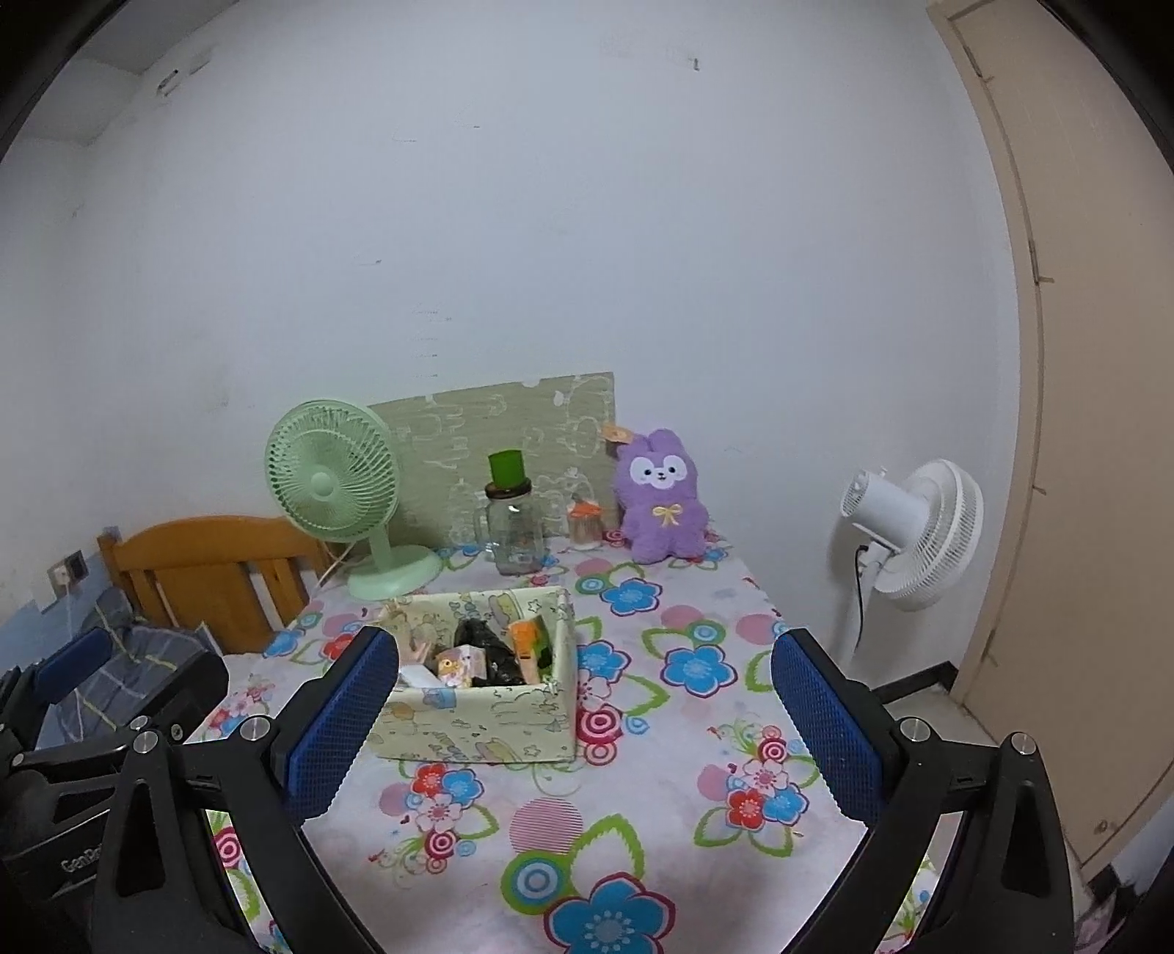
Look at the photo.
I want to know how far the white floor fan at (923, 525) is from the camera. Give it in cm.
About 62cm
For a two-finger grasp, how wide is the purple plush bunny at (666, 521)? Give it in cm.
About 12cm
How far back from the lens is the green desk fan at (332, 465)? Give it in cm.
About 54cm
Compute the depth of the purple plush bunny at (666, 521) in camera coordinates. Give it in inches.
About 26in
